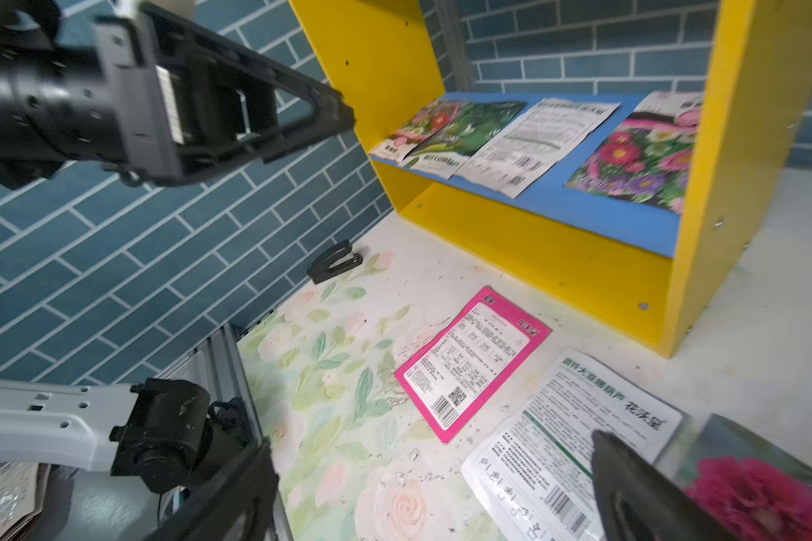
> In the photo, does the blue board at <641, 225> appear to the left of the hand?
nope
